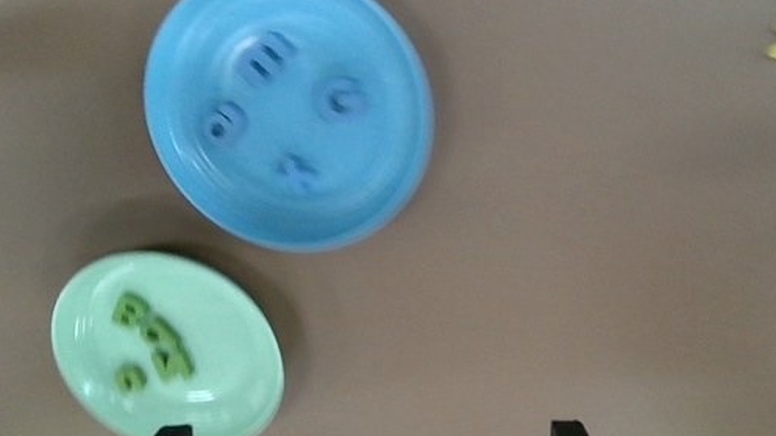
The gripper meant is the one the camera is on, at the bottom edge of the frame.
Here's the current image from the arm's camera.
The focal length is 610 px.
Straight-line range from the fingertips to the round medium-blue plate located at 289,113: 30.6 centimetres.
